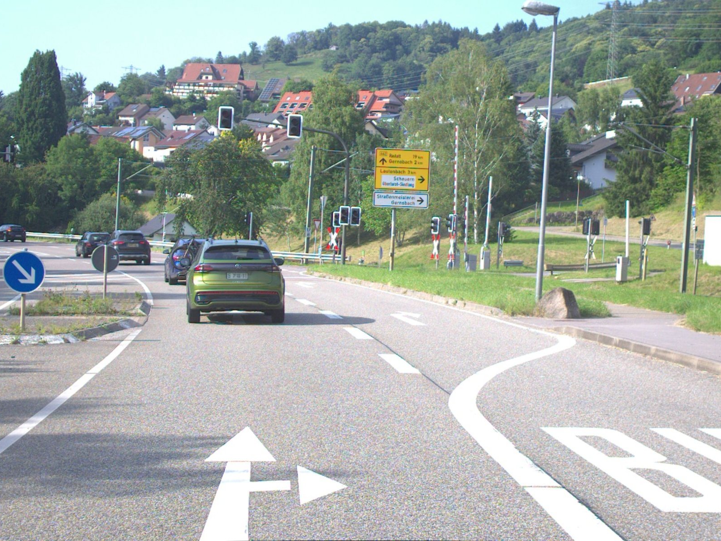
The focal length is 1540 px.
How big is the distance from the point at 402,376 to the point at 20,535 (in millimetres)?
9802

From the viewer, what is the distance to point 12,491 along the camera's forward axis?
9599mm

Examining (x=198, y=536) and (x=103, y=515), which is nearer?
(x=198, y=536)

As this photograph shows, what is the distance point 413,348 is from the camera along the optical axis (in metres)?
22.4

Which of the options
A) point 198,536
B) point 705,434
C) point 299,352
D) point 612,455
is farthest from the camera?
point 299,352

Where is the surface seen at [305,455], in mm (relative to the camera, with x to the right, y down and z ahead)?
(-402, 1350, 11370)

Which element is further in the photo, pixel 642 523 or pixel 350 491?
pixel 350 491

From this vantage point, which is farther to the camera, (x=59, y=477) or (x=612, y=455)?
(x=612, y=455)

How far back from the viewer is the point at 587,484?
10169 millimetres

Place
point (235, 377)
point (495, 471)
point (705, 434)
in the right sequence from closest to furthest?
point (495, 471) < point (705, 434) < point (235, 377)

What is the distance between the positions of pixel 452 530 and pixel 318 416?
541 centimetres

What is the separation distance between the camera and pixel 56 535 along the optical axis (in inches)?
320

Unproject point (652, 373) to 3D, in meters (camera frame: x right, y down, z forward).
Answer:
(3.58, 1.26, 18.93)

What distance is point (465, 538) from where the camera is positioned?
822 centimetres

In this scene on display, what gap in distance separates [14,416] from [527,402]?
496cm

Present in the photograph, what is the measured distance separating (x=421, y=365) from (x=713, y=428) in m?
6.33

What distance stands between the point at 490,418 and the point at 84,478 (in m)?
4.71

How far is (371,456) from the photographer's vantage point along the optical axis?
11269 millimetres

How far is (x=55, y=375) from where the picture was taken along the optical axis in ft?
57.5

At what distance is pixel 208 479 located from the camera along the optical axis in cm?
1015

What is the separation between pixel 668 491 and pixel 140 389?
293 inches

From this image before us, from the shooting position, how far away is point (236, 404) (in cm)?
1470

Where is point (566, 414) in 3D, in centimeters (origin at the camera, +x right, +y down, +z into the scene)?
(190, 132, 1421)
